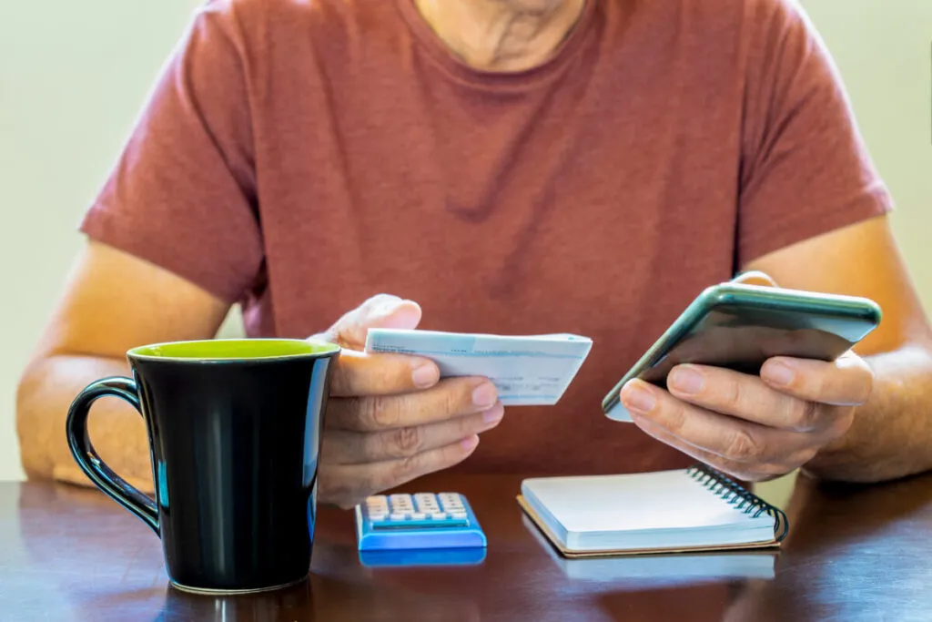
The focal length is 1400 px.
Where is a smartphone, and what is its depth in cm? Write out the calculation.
Pixel: (751, 332)
Edge pixels: (602, 401), (876, 304)
Span in pixels = √((876 - 602)² + (401 - 304)²) = 291 px
Real span ≈ 14.0 cm
Distance from the camera = focal length × real span / span in pixels = 1400 × 14.0 / 291 = 67.4 cm
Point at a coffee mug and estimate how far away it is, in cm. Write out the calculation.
Pixel: (222, 455)
Edge pixels: (203, 341), (246, 591)
Span in pixels = √((246 - 203)² + (591 - 341)²) = 254 px
Real span ≈ 11.6 cm
Distance from the camera = focal length × real span / span in pixels = 1400 × 11.6 / 254 = 63.9 cm
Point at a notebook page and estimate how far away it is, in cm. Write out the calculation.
Pixel: (633, 502)
Edge pixels: (522, 484), (771, 520)
Span in pixels = √((771 - 522)² + (520 - 484)²) = 252 px
Real span ≈ 13.8 cm
Distance from the camera = focal length × real span / span in pixels = 1400 × 13.8 / 252 = 76.7 cm
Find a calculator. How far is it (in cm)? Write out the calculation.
Pixel: (418, 522)
Edge pixels: (356, 522), (478, 523)
Span in pixels = √((478 - 356)² + (523 - 522)²) = 122 px
Real span ≈ 6.4 cm
Distance from the camera = focal length × real span / span in pixels = 1400 × 6.4 / 122 = 73.4 cm
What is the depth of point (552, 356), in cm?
71.7
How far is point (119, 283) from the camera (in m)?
0.993
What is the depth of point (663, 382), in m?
0.748
